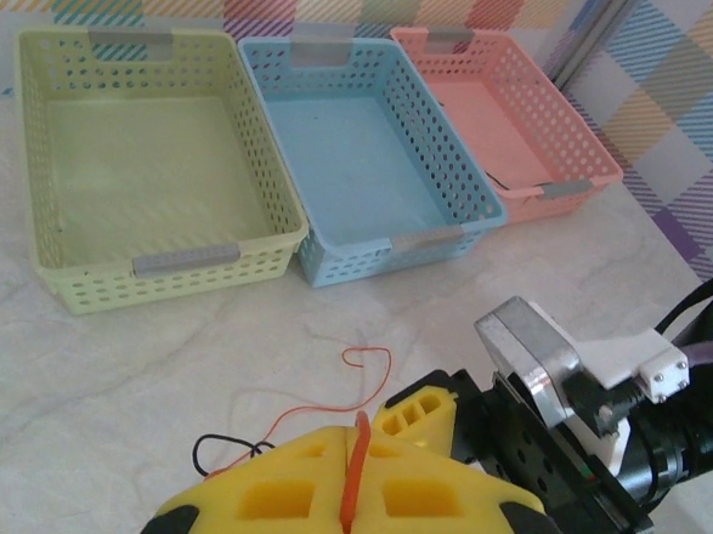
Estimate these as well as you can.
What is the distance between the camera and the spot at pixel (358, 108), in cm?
63.5

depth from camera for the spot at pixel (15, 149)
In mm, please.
464

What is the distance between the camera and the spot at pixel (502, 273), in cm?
55.7

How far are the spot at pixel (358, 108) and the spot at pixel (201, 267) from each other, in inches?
14.1

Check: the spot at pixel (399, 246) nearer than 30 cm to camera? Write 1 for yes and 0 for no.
0

